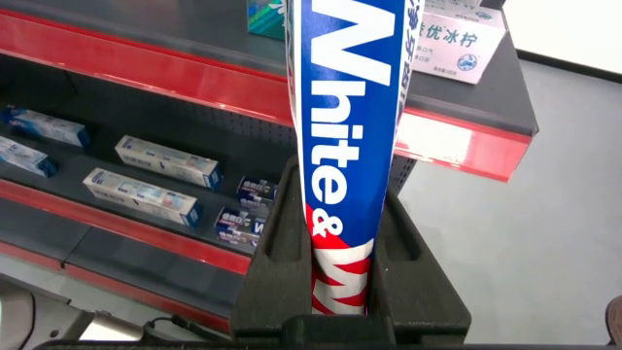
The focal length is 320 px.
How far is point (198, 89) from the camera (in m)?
0.293
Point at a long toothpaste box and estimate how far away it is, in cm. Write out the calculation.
Location: (238, 225)
Opposite edges: (233, 243), (244, 211)
Span in the image = √((244 − 233)² + (243 − 211)²) = 34 px
True span ≈ 7.3 cm
Depth = focal length × true span ÷ span in the image = 320 × 7.3 ÷ 34 = 68.7 cm
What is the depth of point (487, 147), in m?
0.264
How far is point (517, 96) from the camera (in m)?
0.281
